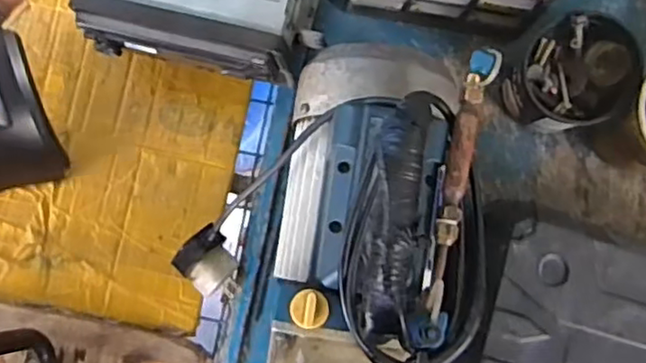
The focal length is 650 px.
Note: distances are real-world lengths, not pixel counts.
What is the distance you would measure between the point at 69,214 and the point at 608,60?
519 mm

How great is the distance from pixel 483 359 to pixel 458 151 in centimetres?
17.6

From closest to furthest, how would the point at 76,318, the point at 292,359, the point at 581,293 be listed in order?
the point at 292,359, the point at 581,293, the point at 76,318

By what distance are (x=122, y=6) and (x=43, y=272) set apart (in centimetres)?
26.2

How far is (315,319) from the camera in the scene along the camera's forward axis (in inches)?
17.40

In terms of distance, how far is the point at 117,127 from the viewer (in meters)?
0.629

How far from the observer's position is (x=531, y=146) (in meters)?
0.636

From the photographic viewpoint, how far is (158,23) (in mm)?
534

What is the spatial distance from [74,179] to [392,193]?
14.64 inches

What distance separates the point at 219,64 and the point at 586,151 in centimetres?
36.8

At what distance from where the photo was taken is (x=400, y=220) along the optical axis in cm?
37.3

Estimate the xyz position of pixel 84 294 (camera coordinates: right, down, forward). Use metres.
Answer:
(-0.225, 0.107, 0.611)

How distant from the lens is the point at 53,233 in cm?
61.8

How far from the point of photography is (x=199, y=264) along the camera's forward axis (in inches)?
22.54

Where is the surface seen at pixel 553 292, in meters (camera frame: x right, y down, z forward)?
(0.183, 0.088, 0.515)

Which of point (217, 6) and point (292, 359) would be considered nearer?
point (292, 359)

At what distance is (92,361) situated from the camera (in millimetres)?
595

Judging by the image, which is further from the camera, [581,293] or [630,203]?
[630,203]

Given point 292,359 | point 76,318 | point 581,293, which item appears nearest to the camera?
point 292,359

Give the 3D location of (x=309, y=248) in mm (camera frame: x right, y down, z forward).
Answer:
(-10, 50, 486)

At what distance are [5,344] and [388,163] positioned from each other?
1.174ft

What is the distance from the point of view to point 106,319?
60.5cm
